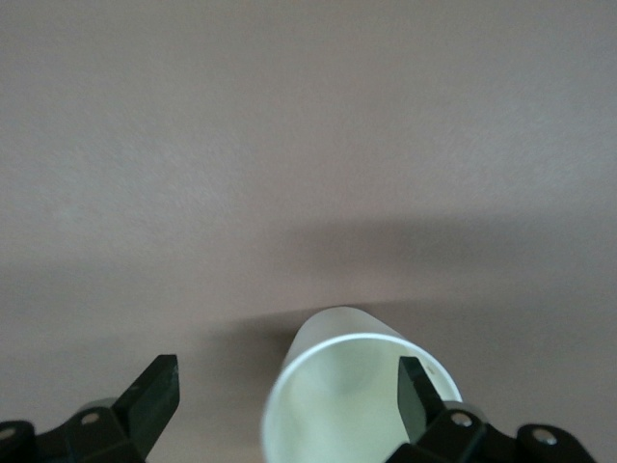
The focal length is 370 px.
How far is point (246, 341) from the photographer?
0.718 feet

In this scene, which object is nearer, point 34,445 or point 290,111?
point 34,445

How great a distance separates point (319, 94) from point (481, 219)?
0.12 metres

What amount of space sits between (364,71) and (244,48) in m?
0.07

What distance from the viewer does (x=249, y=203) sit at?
214 millimetres

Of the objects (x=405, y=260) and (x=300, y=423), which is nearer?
(x=300, y=423)

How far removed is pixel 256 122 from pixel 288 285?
9.6cm

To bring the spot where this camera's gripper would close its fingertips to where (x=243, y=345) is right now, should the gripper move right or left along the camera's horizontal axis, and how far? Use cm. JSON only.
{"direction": "left", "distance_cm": 3.0}

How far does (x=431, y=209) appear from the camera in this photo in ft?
0.71

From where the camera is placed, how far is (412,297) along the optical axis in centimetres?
22.0

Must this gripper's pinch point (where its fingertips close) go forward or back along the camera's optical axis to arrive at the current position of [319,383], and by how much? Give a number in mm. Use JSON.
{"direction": "forward", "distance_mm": 54}

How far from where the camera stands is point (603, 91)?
217 mm

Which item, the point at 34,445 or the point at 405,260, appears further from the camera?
the point at 405,260

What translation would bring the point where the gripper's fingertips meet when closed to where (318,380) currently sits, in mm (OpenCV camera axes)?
(14, 23, 54)

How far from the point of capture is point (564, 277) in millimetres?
223

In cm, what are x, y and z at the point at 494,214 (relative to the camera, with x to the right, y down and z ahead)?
(10.8, -1.2, 21.9)

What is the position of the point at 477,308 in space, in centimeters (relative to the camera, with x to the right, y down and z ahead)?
(9.9, 4.3, 22.2)

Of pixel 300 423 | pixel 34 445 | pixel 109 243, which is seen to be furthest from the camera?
pixel 109 243

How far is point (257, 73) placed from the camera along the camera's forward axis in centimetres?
21.0

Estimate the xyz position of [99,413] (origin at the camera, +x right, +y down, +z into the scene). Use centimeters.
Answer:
(-6.2, 5.2, 10.8)

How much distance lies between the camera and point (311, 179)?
21.5 centimetres

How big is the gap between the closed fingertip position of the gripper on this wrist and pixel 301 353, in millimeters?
18

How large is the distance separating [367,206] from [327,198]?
0.079 ft

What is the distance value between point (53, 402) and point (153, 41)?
0.22 meters

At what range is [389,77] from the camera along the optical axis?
213mm

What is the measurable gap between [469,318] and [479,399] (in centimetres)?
5.1

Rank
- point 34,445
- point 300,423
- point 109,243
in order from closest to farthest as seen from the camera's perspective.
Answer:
point 34,445 → point 300,423 → point 109,243
